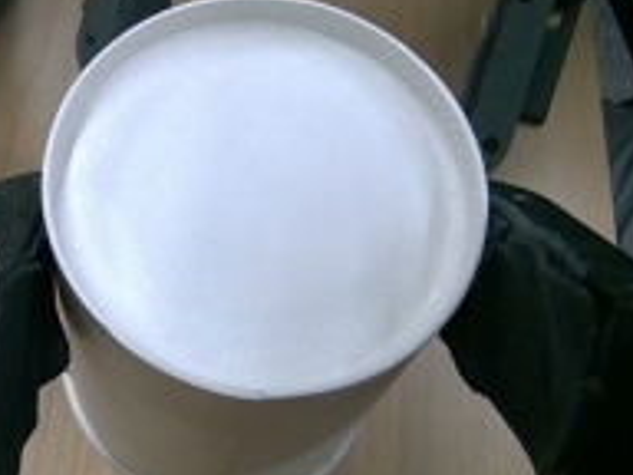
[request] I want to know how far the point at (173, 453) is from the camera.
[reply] Approximately 11 cm.
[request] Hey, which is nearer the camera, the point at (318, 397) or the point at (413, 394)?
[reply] The point at (318, 397).
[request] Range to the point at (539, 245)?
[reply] Approximately 9 cm.
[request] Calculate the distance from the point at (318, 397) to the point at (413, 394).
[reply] Approximately 18 cm.
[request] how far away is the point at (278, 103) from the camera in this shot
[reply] Approximately 10 cm.
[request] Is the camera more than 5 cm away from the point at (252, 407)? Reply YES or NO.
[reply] YES.
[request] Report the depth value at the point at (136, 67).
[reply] Approximately 9 cm.
